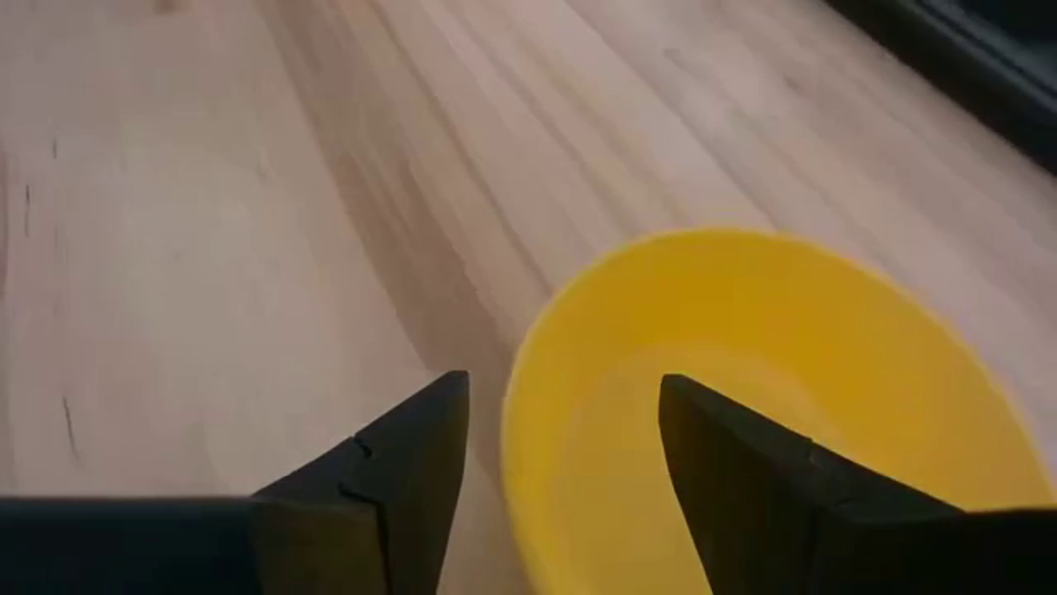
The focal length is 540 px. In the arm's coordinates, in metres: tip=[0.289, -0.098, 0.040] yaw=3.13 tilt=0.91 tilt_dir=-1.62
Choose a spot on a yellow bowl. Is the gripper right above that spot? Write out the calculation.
Yellow bowl: at (732, 308)
Spot straight below the gripper: (553, 458)
Gap right in the image ≈ 0.056 m
Gap up in the image ≈ 0.045 m
Image right, in the arm's axes = (cos(yaw), sin(yaw)) = (cos(3.13), sin(3.13)) = (-1.000, 0.012)
Image up, in the arm's axes = (-sin(yaw), cos(yaw)) = (-0.012, -1.000)
Move = gap right × image right + gap up × image up = 0.056 × (-1.000, 0.012) + 0.045 × (-0.012, -1.000) = (-0.057, -0.044) m
Goal = tip + move = (0.289, -0.098) + (-0.057, -0.044) = (0.232, -0.142) m
Distance to move = √((-0.057)² + (-0.044)²) = 0.072 m
Lined up (within 0.02 m)? 0.072 ≥ 0.02, so no
